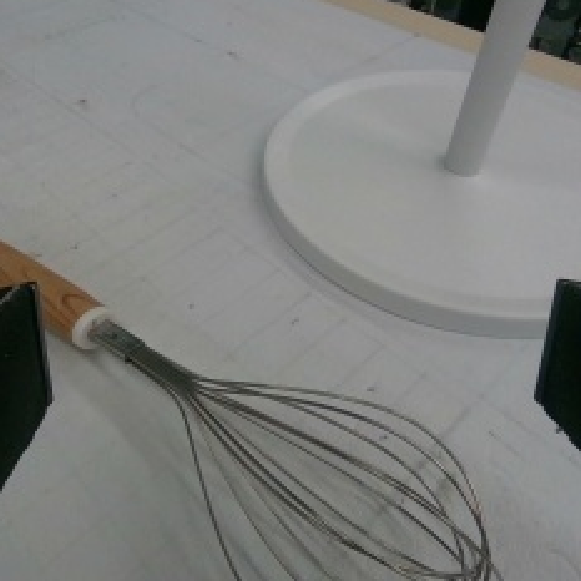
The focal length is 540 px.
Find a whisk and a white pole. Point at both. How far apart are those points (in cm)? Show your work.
Whisk: pixel (345, 487), depth ≈ 17.7 cm
White pole: pixel (484, 113), depth ≈ 25.3 cm
Gap in the image plane ≈ 16.7 cm
Depth gap = 25.3 - 17.7 = 7.6 cm
Distance = √(gap in the image plane² + depth gap²) = √(16.7² + 7.6²) = 18.3 cm
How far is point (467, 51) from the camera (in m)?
0.398
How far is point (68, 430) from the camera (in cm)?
19.3
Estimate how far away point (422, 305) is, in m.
0.218
